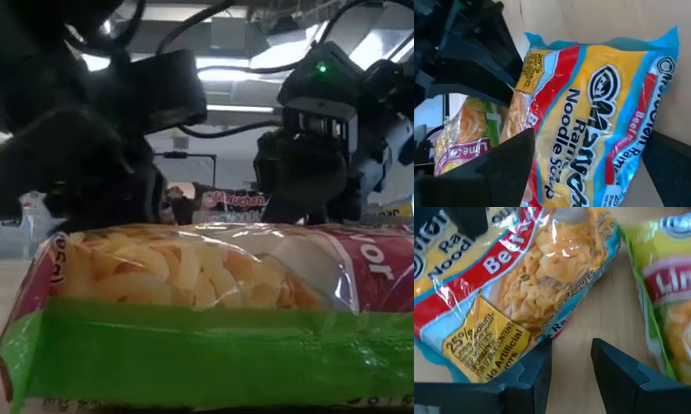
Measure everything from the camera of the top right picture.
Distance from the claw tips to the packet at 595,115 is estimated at 0.02 m.
